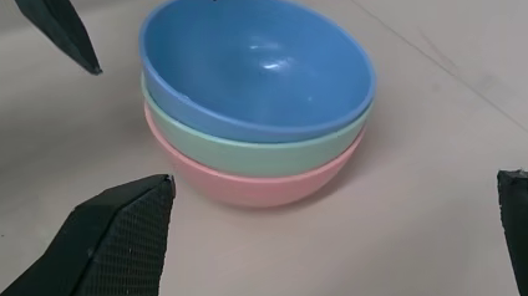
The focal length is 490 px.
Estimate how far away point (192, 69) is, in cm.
31.4
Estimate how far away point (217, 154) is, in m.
0.25
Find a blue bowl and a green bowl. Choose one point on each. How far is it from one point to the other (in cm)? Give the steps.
Blue bowl: at (258, 66), depth ≈ 34.2 cm
Green bowl: at (254, 149), depth ≈ 24.6 cm
Offset across the image ≈ 5.5 cm
Depth offset = 34.2 − 24.6 = 9.6 cm
Distance = √(offset across the image² + depth offset²) = √(5.5² + 9.6²) = 11.1 cm
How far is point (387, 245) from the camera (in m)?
0.30
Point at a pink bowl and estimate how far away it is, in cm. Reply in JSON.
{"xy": [262, 187], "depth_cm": 26.3}
